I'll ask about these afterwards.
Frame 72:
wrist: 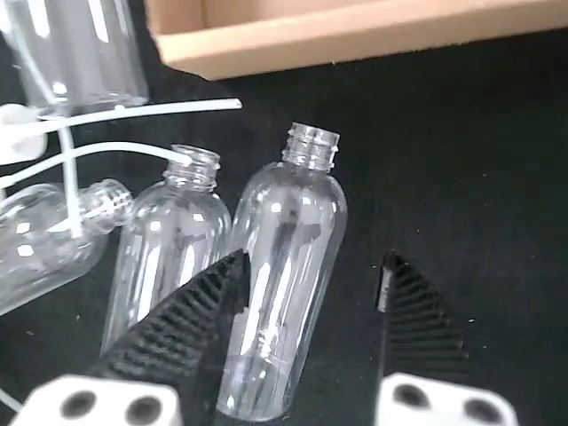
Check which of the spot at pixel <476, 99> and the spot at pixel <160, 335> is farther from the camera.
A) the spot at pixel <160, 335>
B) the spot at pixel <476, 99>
B)
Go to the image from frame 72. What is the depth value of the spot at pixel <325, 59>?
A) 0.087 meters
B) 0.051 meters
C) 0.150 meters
C)
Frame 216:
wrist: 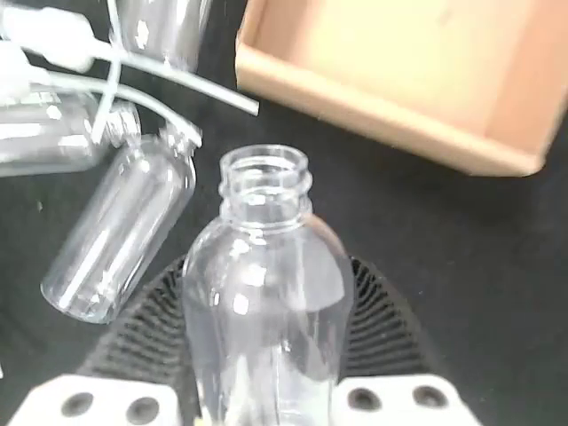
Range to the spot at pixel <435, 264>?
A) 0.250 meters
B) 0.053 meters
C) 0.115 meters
A)
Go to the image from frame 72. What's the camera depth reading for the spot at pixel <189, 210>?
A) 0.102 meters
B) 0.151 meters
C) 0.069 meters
B)
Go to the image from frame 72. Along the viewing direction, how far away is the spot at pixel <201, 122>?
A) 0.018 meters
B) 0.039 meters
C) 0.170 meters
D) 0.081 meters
C)
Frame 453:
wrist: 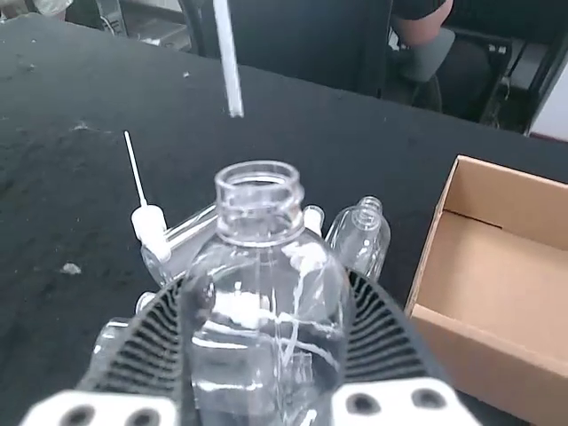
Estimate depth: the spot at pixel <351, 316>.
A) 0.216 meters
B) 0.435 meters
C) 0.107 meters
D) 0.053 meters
C)
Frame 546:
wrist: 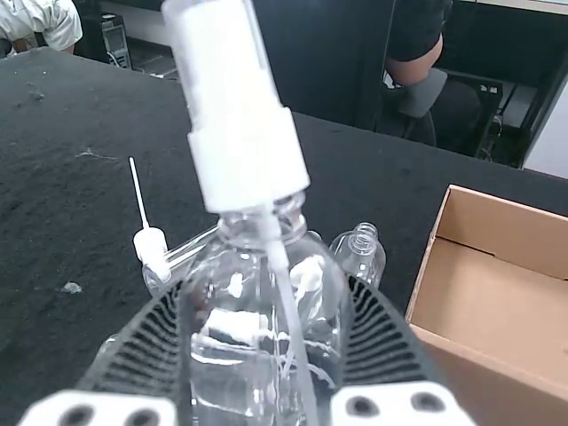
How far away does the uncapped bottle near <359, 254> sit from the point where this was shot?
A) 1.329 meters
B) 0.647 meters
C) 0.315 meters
C)
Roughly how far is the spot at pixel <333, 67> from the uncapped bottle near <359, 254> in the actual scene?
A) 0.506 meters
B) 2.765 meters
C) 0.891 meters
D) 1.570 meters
A)
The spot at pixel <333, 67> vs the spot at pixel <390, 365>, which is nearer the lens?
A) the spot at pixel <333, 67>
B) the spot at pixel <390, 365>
B)
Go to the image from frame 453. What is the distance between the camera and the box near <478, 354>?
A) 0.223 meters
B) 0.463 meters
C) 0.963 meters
A)
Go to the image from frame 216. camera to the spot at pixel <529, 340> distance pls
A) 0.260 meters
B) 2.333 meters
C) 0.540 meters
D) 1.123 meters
A)
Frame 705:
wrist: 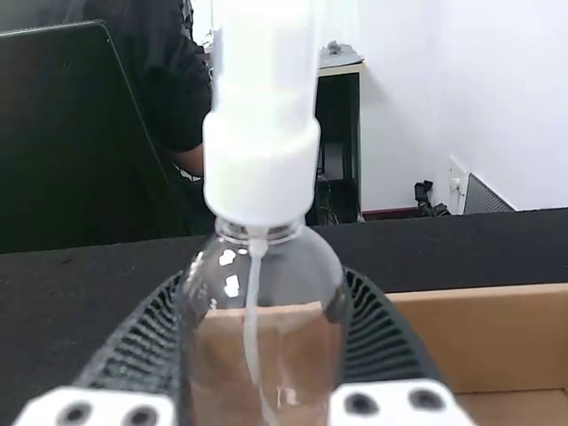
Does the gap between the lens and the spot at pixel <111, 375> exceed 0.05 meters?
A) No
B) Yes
B)
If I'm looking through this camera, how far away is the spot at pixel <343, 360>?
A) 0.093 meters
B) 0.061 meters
A)
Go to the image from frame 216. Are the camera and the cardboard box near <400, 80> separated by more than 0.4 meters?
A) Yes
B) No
B)
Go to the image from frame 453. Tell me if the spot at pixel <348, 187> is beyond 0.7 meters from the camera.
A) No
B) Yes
A)
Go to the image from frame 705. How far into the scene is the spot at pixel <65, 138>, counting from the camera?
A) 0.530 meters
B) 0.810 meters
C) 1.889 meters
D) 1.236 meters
A)
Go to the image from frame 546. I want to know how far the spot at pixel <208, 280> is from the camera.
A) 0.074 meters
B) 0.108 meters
B)
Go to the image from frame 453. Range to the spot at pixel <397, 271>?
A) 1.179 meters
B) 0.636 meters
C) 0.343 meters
C)
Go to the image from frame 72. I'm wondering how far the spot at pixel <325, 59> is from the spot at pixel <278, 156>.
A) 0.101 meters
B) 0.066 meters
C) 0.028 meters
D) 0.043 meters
D)
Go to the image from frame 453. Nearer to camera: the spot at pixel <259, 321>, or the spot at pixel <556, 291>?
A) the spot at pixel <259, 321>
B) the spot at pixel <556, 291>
A)
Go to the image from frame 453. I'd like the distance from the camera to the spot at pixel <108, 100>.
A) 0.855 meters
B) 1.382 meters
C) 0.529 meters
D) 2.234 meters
C)
